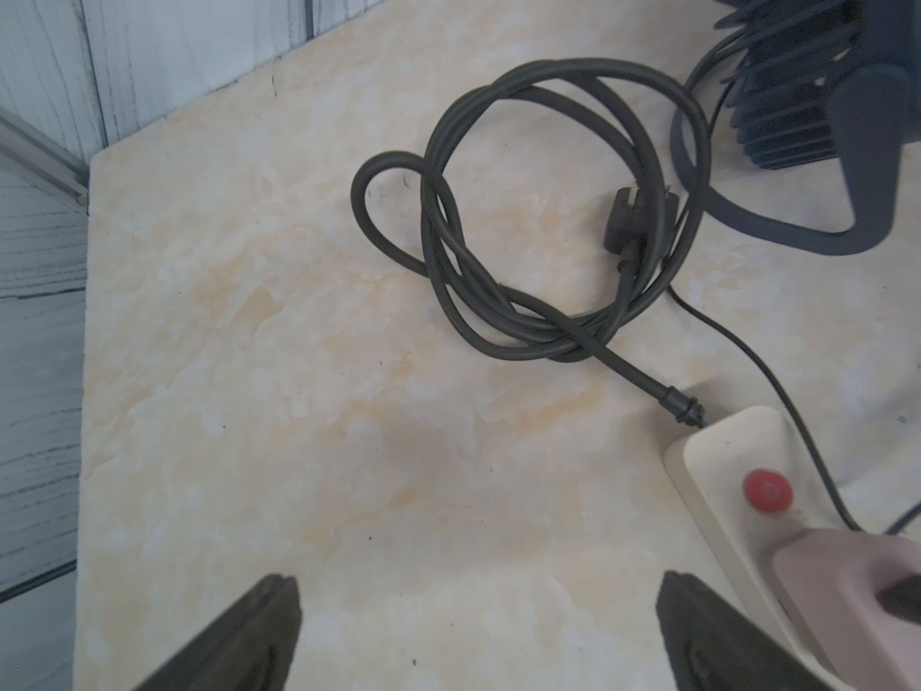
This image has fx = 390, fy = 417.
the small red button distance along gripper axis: 5.4 cm
